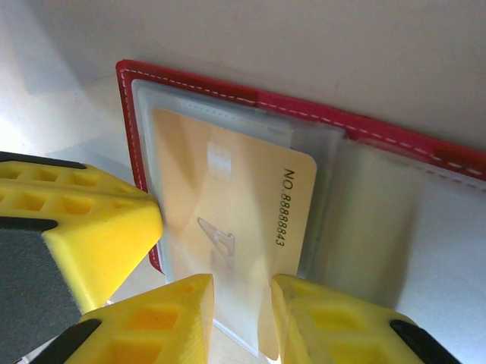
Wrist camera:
how far forward must the claw go to be level with the tan-gold credit card at column 236, row 197
approx. 9 mm
Q: in the end effector's frame, how should the end effector translate to align with the tan-gold credit card at column 236, row 197?
3 mm to the left, 28 mm up
